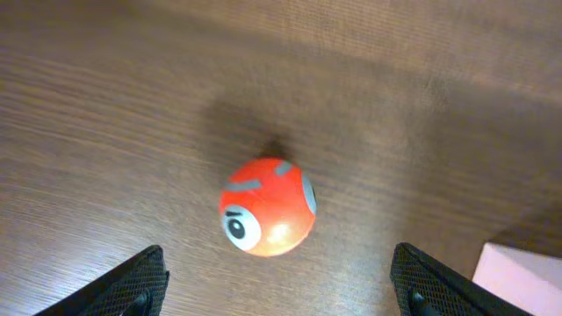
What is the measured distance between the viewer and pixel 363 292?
0.22m

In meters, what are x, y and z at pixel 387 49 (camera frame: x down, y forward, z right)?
(-0.076, 0.197, 0.072)

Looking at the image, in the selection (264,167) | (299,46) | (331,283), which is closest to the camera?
(264,167)

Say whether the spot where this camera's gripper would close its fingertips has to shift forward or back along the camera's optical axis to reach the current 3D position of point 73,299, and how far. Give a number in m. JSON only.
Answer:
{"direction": "back", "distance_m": 0.035}

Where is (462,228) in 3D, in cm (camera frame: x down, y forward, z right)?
(5.2, 21.2, 13.4)

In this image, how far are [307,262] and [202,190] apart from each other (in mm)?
97

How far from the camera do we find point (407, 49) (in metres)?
0.20

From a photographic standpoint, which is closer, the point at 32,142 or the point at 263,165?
the point at 263,165

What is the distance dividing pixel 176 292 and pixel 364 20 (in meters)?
0.25

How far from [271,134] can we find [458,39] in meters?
0.14

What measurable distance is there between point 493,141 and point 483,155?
0.01m

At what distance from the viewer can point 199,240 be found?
21.8cm

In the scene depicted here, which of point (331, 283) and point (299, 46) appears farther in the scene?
point (331, 283)

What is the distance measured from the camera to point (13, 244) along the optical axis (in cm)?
22.2

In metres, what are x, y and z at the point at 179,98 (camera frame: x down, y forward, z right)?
(-0.043, 0.205, -0.075)

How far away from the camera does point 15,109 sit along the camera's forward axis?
0.684 ft

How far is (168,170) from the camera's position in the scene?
0.21m

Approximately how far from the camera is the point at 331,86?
0.20m

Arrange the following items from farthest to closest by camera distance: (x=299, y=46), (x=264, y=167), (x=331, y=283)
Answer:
(x=331, y=283) > (x=299, y=46) > (x=264, y=167)

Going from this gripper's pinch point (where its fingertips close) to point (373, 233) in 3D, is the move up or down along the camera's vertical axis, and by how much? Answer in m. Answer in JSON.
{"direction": "down", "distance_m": 0.023}

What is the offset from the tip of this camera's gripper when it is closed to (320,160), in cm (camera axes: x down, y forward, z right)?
(-3.3, 11.3, 2.7)

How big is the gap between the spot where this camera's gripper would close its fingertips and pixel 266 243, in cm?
6.3

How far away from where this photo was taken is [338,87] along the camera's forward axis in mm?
201

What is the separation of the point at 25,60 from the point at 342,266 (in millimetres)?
278

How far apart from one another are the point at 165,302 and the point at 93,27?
0.21 meters

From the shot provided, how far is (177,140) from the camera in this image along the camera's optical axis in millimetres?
209
